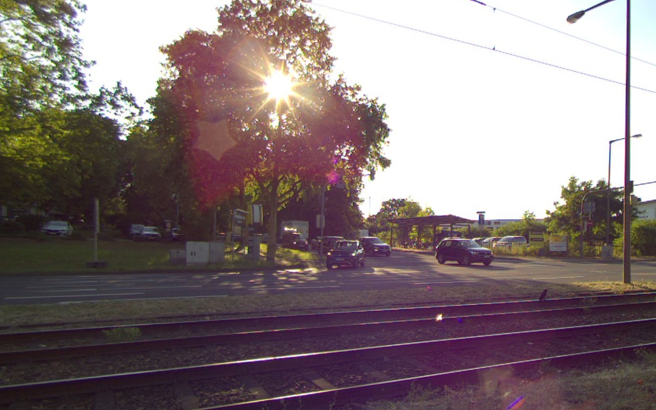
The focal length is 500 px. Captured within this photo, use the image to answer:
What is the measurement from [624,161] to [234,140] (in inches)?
1085

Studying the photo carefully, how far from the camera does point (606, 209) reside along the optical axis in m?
41.5

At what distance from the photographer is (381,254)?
40.0 metres

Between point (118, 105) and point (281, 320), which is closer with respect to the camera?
point (281, 320)

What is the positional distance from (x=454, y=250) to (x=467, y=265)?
3.87 metres

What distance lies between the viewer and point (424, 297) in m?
11.8

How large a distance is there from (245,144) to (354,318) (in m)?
29.4

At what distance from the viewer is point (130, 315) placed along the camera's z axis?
9366mm

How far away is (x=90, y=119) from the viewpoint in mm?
27867

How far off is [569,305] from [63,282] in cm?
1535

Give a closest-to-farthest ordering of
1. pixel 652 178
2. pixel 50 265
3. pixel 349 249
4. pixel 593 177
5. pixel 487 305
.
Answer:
pixel 487 305
pixel 50 265
pixel 349 249
pixel 652 178
pixel 593 177

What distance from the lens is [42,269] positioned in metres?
23.7

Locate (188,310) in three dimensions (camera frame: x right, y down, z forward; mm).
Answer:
(-2626, 1937, 9903)

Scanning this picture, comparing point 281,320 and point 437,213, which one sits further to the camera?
point 437,213

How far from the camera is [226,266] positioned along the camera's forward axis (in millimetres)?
26858

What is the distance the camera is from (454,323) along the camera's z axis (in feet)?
28.6

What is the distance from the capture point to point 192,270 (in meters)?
24.3

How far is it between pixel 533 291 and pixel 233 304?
316 inches

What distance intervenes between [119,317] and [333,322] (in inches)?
146

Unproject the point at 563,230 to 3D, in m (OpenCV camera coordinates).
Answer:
(20.77, 2.08, 42.08)

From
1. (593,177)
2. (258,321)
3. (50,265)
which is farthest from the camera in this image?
(593,177)

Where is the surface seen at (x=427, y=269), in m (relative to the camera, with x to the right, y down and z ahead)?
(4.89, 3.03, 24.04)

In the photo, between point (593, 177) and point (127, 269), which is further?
point (593, 177)
